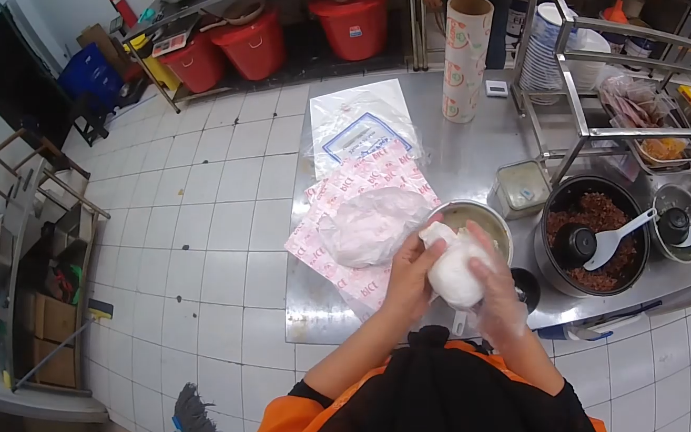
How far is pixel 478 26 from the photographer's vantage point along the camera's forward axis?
1.543 feet

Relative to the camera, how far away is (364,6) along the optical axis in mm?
1566

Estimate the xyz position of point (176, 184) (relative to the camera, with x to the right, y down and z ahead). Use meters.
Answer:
(-1.234, -0.196, 2.095)

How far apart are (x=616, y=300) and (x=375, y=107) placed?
741 mm

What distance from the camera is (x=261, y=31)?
1.75m

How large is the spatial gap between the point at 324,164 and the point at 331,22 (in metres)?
1.38

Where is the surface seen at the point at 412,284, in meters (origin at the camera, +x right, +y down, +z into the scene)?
(0.083, 0.088, 0.398)

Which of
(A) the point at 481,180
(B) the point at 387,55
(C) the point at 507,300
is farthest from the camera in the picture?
(B) the point at 387,55

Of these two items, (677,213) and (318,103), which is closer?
(677,213)

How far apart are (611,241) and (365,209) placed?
514 millimetres

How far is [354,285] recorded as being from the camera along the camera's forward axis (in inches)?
24.92

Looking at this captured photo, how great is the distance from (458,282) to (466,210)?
285 mm

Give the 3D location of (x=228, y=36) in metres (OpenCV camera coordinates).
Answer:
(-0.807, -1.114, 1.755)

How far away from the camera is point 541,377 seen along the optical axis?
326mm

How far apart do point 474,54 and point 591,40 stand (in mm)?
339

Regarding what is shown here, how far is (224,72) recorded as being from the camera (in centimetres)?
205.3

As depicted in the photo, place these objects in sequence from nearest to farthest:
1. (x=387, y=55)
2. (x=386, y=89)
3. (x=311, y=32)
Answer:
(x=386, y=89), (x=311, y=32), (x=387, y=55)

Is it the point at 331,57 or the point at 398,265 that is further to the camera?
the point at 331,57

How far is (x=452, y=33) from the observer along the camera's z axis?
509mm

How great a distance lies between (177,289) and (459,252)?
1.86 metres

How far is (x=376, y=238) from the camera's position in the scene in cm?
65.8

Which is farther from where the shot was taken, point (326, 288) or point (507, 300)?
point (326, 288)

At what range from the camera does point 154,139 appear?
7.688ft
